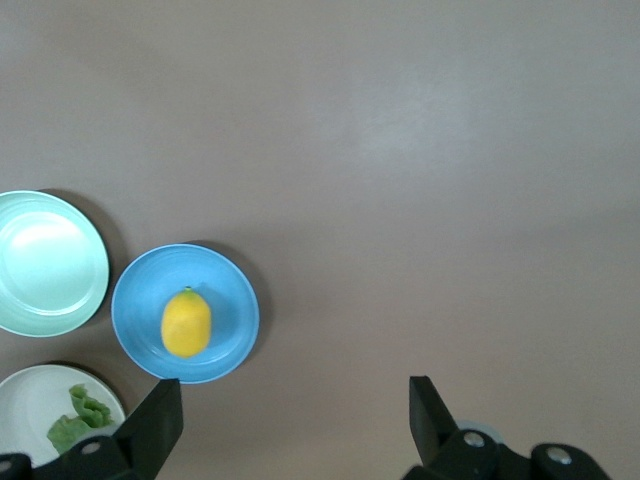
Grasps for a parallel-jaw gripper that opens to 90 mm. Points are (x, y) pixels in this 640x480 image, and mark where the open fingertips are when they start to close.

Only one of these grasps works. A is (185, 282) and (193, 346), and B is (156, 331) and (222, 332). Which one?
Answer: B

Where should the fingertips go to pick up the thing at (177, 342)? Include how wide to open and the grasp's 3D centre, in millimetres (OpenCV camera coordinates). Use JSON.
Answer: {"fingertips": [[160, 321], [218, 320]], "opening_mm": 77, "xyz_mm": [-176, 105, 509]}

